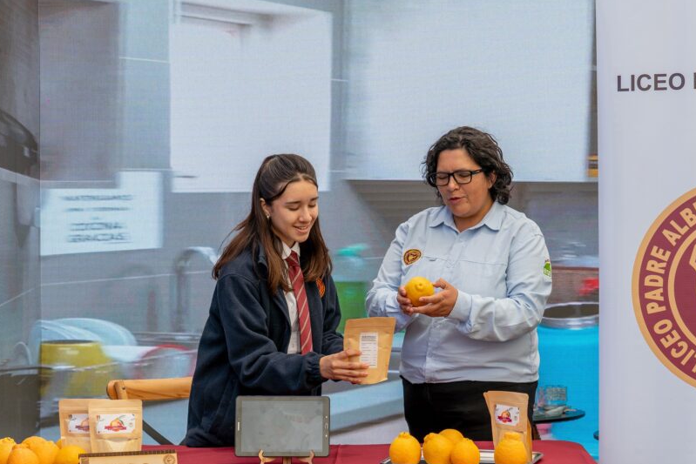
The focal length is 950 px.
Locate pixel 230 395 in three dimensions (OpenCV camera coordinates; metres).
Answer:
(-0.28, 0.39, 2.31)

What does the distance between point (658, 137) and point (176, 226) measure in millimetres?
2413

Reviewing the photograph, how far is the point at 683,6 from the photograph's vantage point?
86.5 inches

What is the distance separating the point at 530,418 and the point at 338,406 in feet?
6.02

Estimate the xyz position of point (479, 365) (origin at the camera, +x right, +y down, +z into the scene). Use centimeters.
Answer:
(36, 36, 258)

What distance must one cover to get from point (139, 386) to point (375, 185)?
59.0 inches

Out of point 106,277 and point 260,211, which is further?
point 106,277

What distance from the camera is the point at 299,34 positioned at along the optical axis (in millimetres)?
4081

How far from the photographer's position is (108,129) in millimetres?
4088

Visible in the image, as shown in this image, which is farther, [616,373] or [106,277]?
[106,277]

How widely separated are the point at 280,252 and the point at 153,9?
2083 mm

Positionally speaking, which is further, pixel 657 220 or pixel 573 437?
pixel 573 437

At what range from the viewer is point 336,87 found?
4.08 meters

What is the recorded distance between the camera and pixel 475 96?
159 inches

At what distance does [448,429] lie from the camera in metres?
2.38

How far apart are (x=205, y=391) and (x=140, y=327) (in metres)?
1.88

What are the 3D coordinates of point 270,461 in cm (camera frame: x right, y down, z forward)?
(-17, 51, 215)

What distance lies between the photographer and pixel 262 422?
83.0 inches

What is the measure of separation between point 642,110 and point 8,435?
282cm

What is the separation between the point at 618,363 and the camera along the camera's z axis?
223 centimetres

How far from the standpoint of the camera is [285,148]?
413 centimetres
